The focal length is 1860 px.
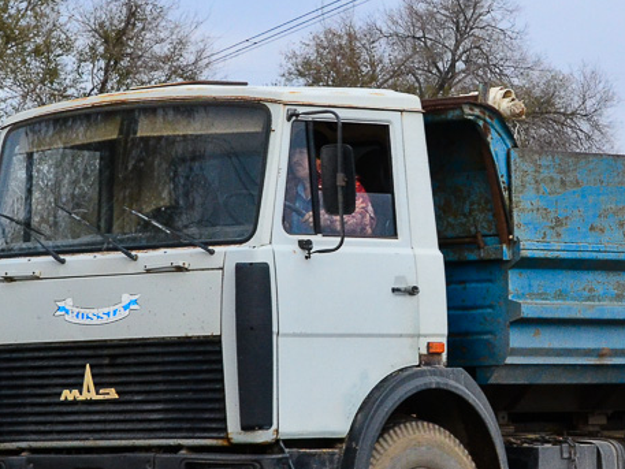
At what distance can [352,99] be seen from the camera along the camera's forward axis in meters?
10.1

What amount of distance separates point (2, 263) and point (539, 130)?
4468 centimetres

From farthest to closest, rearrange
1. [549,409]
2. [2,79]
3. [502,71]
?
[502,71] > [2,79] > [549,409]

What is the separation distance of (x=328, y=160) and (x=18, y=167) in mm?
1923

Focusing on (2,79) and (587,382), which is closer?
(587,382)

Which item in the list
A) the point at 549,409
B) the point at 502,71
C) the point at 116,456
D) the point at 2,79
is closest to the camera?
the point at 116,456

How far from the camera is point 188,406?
9443 mm

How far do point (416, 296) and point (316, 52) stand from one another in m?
43.7

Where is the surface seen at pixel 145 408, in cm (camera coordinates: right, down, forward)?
(-86, 89, 956)

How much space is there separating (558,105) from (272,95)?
47.9 meters

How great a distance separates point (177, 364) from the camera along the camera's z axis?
9458mm

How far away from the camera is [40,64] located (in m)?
37.9

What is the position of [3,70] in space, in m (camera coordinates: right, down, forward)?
(-6.15, -3.27, 37.46)

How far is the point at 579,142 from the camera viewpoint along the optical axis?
178 ft

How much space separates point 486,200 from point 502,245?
30 cm

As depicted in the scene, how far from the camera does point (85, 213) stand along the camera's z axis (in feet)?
32.9

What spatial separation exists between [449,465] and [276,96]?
7.25 ft

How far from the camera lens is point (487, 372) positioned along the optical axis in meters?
10.5

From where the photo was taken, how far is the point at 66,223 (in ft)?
33.1

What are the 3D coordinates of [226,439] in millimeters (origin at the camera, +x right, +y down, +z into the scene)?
(-432, 1029, 9320)

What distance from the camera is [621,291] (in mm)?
10945

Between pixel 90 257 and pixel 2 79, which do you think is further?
pixel 2 79
